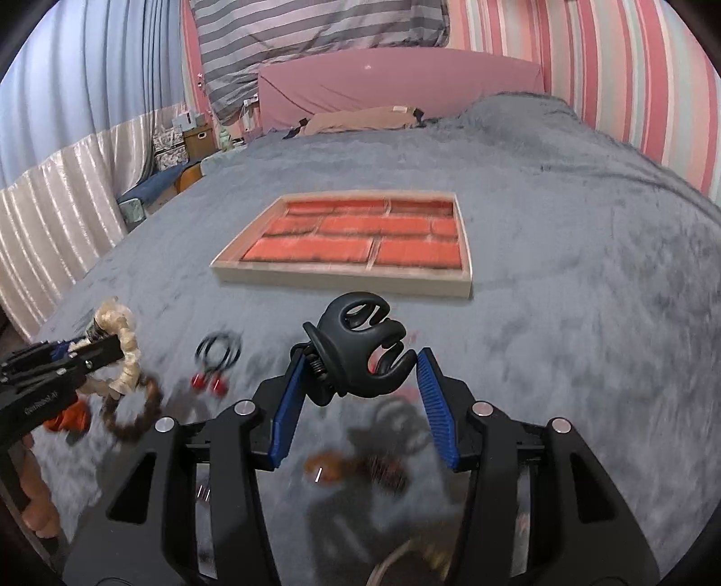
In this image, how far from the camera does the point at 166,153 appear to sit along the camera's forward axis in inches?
59.05

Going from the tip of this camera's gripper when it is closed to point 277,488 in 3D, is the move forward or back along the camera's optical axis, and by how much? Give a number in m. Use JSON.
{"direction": "forward", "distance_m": 0.025}

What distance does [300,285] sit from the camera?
324 millimetres

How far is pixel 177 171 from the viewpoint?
4.996 feet

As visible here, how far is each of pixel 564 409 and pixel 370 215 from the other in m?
0.408

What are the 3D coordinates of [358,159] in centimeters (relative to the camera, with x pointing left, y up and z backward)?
(0.8, 39.0, -79.2)

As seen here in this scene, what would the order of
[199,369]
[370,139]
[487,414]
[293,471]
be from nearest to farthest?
[487,414] < [293,471] < [199,369] < [370,139]

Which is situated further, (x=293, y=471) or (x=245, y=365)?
(x=245, y=365)

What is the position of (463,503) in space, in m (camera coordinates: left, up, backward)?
(-0.071, -0.148, -0.138)

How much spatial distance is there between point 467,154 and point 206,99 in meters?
2.055

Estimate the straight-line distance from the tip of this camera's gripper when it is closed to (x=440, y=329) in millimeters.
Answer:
155

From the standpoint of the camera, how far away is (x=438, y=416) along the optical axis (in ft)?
0.259

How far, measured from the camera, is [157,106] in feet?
4.444

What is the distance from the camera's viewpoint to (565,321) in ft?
0.793

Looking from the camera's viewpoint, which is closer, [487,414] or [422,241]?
[487,414]

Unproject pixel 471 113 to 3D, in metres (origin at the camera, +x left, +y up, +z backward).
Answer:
(-0.622, 0.973, -1.253)

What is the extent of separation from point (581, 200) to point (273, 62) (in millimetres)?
2002

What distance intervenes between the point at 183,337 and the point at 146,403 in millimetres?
100

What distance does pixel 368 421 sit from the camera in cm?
19.6

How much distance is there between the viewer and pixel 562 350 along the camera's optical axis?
0.216 metres

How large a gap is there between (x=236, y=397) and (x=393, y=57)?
1.943 metres

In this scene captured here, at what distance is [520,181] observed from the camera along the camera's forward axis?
1.894 feet

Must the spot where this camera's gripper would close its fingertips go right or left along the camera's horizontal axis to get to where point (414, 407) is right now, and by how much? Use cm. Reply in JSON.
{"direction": "right", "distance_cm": 4.1}

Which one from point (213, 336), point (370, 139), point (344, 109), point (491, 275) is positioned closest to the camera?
point (213, 336)

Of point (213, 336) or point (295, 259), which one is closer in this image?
point (213, 336)

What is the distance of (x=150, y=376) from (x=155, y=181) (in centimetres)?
179.7

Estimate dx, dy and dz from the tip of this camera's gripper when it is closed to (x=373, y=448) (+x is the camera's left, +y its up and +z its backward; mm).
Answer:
(-8, -81, -49)
